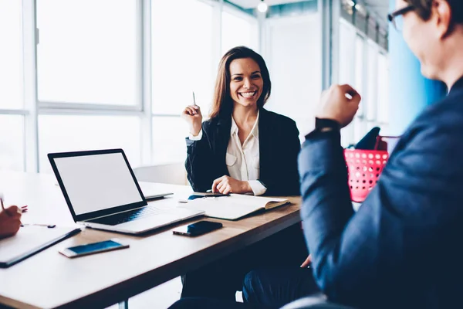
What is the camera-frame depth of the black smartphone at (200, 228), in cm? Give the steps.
Opposite edges: (175, 234), (218, 222)
Actual span across the view ~ 11.4 cm
Span in pixels = sqrt((218 - 175)**2 + (234 - 222)**2) = 45 px
Focal length ~ 410 px
Depth = focal length * actual span / span in pixels = 410 * 11.4 / 45 = 103.9 cm
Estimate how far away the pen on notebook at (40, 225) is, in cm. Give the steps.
Opposite edges: (21, 224), (56, 226)
Actual span across the view ~ 9.5 cm
Span in pixels = sqrt((56 - 21)**2 + (226 - 224)**2) = 35 px
Depth = focal length * actual span / span in pixels = 410 * 9.5 / 35 = 111.3 cm
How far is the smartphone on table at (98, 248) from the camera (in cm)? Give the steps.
Opposite edges: (61, 254), (123, 243)
Actual span across the view ~ 13.5 cm
Span in pixels = sqrt((123 - 61)**2 + (254 - 243)**2) = 63 px
Depth = focal length * actual span / span in pixels = 410 * 13.5 / 63 = 87.9 cm
